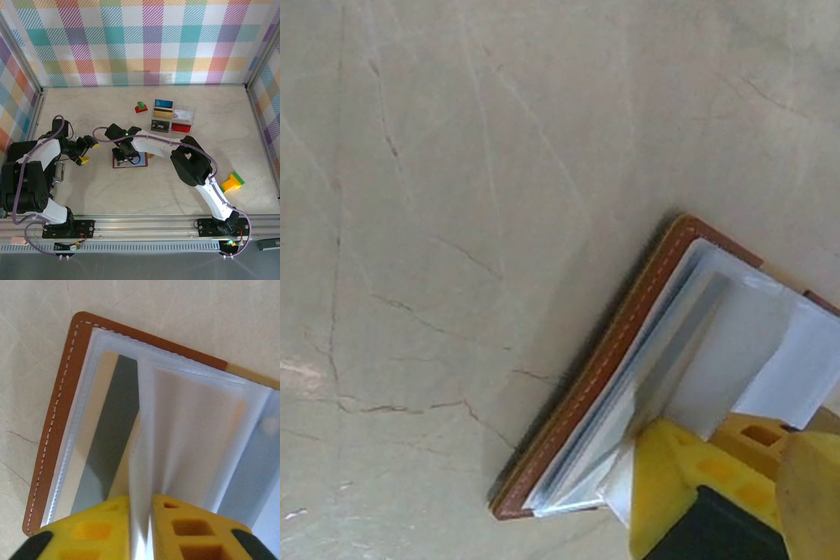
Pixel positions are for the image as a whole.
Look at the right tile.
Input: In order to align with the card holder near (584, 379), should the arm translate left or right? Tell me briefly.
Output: The card holder near (584, 379) lies to the gripper's right.
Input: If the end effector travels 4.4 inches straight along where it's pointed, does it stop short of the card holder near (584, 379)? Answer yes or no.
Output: No
